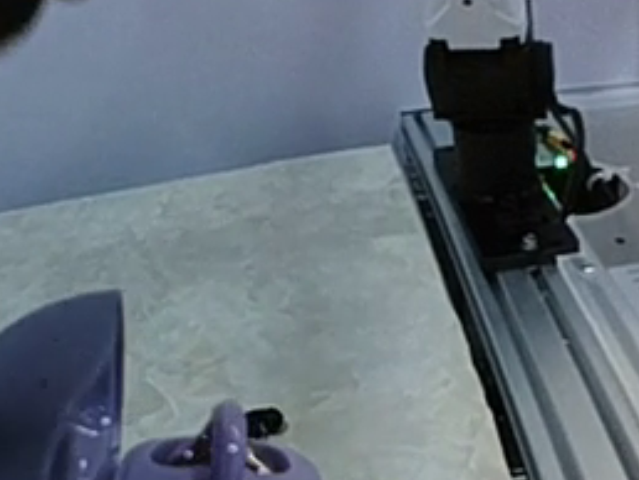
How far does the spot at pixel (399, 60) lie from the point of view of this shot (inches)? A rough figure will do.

31 inches.

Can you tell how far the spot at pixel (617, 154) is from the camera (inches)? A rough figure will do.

27 inches, roughly.

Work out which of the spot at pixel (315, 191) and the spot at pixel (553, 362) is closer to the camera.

The spot at pixel (553, 362) is closest.

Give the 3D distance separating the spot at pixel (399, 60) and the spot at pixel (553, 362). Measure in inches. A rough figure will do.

17 inches or so.

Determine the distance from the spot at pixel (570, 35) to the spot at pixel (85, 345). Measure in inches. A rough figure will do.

That's roughly 31 inches.

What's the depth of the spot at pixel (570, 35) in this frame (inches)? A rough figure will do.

It's about 31 inches away.

